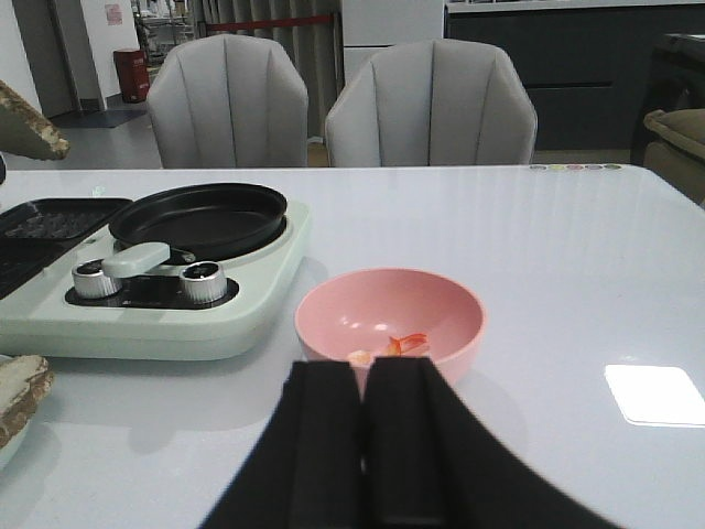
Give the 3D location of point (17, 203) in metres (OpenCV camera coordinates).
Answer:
(-0.492, -0.072, 0.810)

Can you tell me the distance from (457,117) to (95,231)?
3.110 feet

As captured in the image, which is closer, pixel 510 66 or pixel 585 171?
pixel 585 171

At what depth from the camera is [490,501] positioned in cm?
6.9

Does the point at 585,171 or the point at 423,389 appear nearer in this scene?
the point at 423,389

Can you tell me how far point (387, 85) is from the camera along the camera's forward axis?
1.298 meters

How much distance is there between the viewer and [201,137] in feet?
5.708

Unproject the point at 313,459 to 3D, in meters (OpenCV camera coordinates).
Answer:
(-0.005, 0.031, 0.081)

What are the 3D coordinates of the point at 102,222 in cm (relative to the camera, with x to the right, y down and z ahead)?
(-25.5, -3.1, 56.4)

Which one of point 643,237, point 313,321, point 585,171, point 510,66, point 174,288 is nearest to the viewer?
point 313,321

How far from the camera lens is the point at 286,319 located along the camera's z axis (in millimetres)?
483

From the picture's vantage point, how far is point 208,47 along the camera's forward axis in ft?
5.617

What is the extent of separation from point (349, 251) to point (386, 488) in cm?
53.0

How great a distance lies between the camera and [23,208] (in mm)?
603

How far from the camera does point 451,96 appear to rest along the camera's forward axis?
4.214 ft

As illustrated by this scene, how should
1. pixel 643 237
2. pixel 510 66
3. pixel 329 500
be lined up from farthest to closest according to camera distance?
pixel 510 66 > pixel 643 237 > pixel 329 500

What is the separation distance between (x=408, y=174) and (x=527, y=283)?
377 millimetres

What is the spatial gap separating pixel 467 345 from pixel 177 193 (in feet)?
1.220

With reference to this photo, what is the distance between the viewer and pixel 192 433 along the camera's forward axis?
1.186ft

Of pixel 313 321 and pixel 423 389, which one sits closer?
pixel 423 389

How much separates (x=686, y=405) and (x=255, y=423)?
289 millimetres

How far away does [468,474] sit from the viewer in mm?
74

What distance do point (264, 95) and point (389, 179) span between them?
1.016 meters
